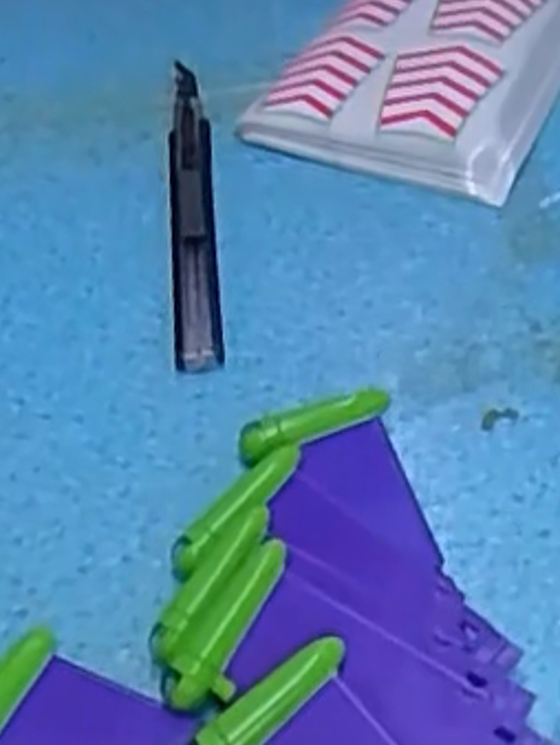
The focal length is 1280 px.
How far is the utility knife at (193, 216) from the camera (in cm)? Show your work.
Opposite edges: (189, 69), (199, 371)
True size across the view ≈ 10.8 cm
Size in the image = √((199 − 189)² + (371 − 69)²) = 302 px
Depth = focal length × true size ÷ size in the image = 1280 × 10.8 ÷ 302 = 45.8 cm
